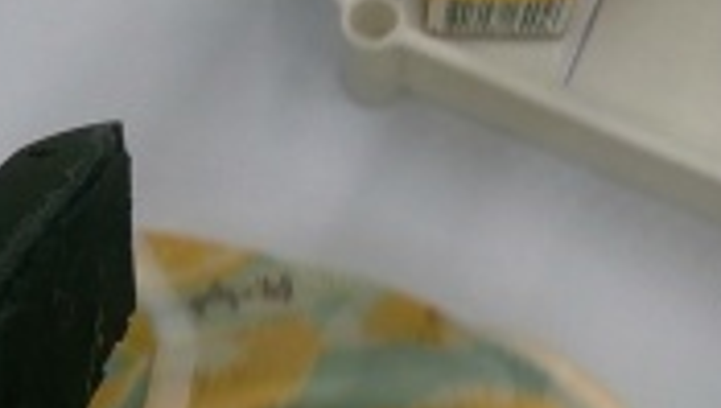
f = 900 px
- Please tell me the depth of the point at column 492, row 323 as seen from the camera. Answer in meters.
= 0.238
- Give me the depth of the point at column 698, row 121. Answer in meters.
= 0.254
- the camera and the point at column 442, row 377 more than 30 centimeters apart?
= no
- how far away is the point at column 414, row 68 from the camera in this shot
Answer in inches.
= 9.3
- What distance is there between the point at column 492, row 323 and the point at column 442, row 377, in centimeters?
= 7.2
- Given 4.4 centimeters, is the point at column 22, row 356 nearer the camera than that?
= no
